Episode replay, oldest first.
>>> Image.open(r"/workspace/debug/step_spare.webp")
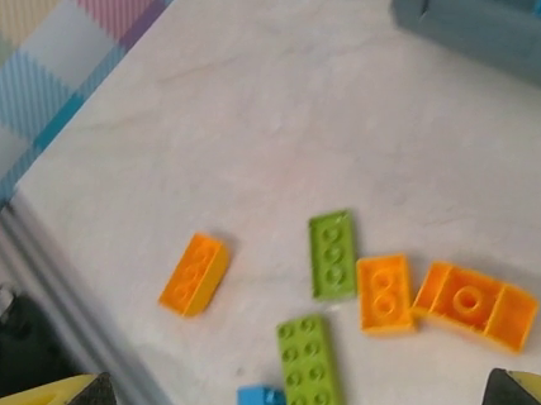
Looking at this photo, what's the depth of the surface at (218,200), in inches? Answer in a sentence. In this image, the depth of the surface at (218,200) is roughly 17.3 in.
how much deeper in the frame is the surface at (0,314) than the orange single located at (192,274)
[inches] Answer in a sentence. The distance from the camera to the surface at (0,314) minus the distance to the orange single located at (192,274) comes out to 4.0 in.
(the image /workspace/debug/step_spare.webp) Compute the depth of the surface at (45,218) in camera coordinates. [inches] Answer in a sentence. From where the picture was taken, the surface at (45,218) is about 21.6 in away.
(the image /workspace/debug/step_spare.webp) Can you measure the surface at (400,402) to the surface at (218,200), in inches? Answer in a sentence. The surface at (400,402) and the surface at (218,200) are 8.9 in apart.
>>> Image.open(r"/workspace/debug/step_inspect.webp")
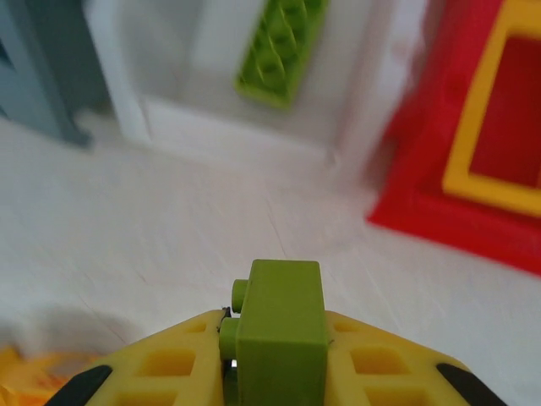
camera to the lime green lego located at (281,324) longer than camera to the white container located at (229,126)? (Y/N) N
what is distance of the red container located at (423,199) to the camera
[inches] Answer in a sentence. The camera is separated from the red container located at (423,199) by 5.8 in.
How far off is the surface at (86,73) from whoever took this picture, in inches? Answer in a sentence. In this image, the depth of the surface at (86,73) is roughly 6.1 in.
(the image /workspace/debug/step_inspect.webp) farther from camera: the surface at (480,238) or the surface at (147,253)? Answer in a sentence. Checking the surface at (480,238) against the surface at (147,253), the farther from the camera turns out to be the surface at (147,253).
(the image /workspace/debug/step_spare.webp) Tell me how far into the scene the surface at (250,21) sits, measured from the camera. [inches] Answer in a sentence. The range from the camera to the surface at (250,21) is 21.1 in.
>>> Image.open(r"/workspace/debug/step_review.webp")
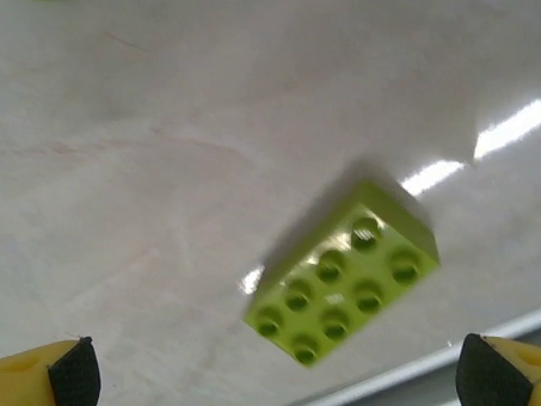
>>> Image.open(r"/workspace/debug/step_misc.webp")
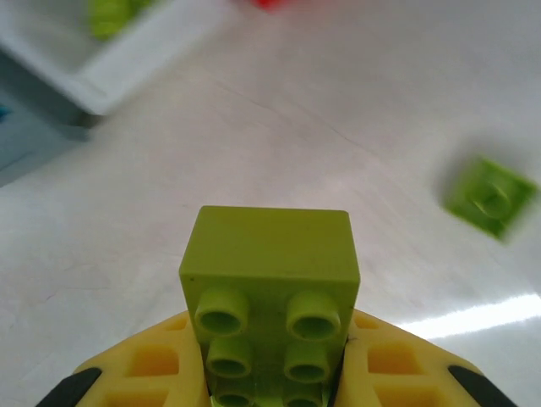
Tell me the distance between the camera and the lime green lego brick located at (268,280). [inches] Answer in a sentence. The lime green lego brick located at (268,280) has a depth from the camera of 2.3 in.
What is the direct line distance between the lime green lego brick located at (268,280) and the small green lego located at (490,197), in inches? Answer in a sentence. From the lime green lego brick located at (268,280) to the small green lego located at (490,197) it is 5.9 in.
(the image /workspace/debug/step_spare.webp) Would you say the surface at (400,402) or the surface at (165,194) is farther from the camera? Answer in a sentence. Out of the surface at (400,402) and the surface at (165,194), the one further from the camera is the surface at (165,194).
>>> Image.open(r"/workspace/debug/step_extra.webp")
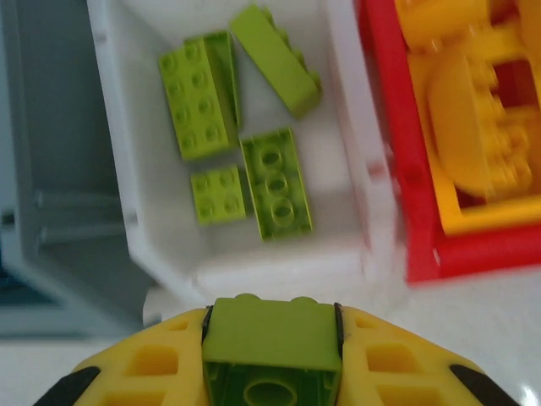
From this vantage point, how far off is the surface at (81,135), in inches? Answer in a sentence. The distance from the camera to the surface at (81,135) is 6.2 in.
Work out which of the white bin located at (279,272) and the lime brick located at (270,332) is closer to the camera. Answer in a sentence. Of the lime brick located at (270,332) and the white bin located at (279,272), the one nearer the lens is the lime brick.
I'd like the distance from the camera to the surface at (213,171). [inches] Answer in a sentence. The surface at (213,171) appears at a camera distance of 8.1 in.
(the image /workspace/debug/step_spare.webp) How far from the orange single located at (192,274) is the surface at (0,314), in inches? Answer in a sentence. Taking depth into account, the surface at (0,314) and the orange single located at (192,274) are 9.3 in apart.
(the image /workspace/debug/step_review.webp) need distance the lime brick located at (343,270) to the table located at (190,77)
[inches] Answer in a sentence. The straight-line distance between the lime brick located at (343,270) and the table located at (190,77) is 3.1 in.
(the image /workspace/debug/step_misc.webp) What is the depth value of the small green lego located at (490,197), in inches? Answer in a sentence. Along the camera's viewing axis, the small green lego located at (490,197) is 6.3 in out.
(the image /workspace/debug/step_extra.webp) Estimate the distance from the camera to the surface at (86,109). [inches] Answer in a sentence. Measured from the camera, the surface at (86,109) is 6.4 in away.
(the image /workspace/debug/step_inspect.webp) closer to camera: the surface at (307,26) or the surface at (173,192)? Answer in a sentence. In the depth comparison of the surface at (307,26) and the surface at (173,192), the closer one is the surface at (307,26).
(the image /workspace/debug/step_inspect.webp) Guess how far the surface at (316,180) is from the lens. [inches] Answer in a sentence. In camera coordinates, the surface at (316,180) has a depth of 6.3 in.
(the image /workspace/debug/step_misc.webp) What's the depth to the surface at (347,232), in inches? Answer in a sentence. The estimated depth of the surface at (347,232) from the camera is 2.6 in.
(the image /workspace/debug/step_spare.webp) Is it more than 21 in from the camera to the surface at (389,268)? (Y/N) N
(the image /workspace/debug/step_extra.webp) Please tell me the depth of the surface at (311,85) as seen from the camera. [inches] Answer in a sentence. The surface at (311,85) appears at a camera distance of 7.3 in.
